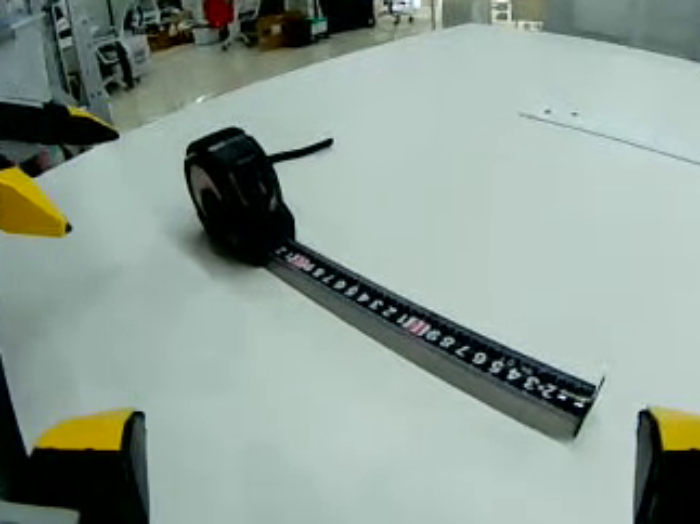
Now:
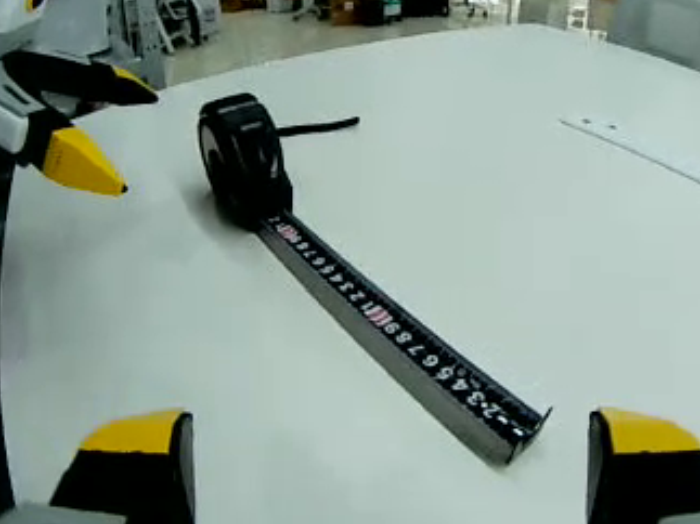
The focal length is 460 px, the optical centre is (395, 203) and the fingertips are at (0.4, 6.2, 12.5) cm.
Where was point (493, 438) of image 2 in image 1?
[557, 414]
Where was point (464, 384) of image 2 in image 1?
[517, 373]
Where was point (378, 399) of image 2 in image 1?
[424, 403]
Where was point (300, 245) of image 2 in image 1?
[315, 272]
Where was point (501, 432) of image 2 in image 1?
[565, 408]
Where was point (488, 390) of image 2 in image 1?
[541, 374]
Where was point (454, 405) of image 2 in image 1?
[513, 395]
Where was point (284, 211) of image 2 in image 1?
[289, 240]
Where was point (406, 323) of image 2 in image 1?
[445, 328]
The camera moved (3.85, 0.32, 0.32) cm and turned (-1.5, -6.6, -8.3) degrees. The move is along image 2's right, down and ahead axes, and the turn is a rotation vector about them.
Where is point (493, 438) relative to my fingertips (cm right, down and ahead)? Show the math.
Same point in image 1: (557, 414)
Lens distortion: too large to triangulate
Depth by eye ≈ 17.7 cm
Right of the camera ≈ 4.2 cm
Down from the camera ≈ 10.1 cm
Offset = (right, down, depth) - fingertips = (4.2, 10.1, 17.7) - (0.4, 6.2, 12.5) = (3.8, 3.9, 5.2) cm
Is that point where the fingertips would close? no
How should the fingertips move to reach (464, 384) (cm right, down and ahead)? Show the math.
Same point in image 1: (517, 373)
Lens distortion: large, but it has little effect on this depth
With the camera's turn undone = (517, 373) rotated by (1.5, 6.6, 8.3) degrees = (548, 385)
Parallax in x = 548 - 464 = 84 px
Pixels from centre = 548 - 395 = 153 px
Depth = (focal length * move right - pixels from centre * move ahead) / parallax = (460 * 3.85 - 153 * 0.32) / 84 = (1771 - 48.96) / 84 = 1722.04 / 84 = 20.5 cm
Right of the camera ≈ 3.3 cm
Down from the camera ≈ 8.6 cm
Offset = (right, down, depth) - fingertips = (3.3, 8.6, 20.5) - (0.4, 6.2, 12.5) = (2.9, 2.4, 8.0) cm
Is that point where the fingertips would close? no
